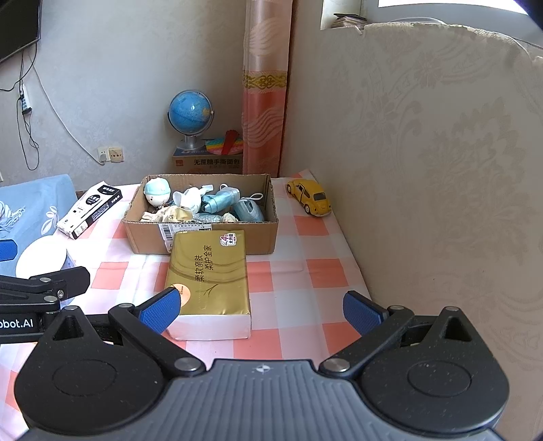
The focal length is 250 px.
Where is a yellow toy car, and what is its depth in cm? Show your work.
Position in the image: (310, 196)
Endpoints: (301, 204), (321, 186)
Size in pixels = sqrt((321 - 301)^2 + (204 - 186)^2) = 27 px
Actual size ≈ 5.3 cm
Depth = focal length * actual size / size in pixels = 250 * 5.3 / 27 = 49.1 cm
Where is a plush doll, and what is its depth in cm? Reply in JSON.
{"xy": [156, 194], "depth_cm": 39.7}
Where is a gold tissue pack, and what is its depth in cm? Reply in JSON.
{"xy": [210, 271], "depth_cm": 28.2}
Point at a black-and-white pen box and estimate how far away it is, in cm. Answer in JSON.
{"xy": [90, 209], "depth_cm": 42.5}
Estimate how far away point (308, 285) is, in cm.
35.0
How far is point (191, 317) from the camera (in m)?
0.241
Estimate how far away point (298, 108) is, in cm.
70.2
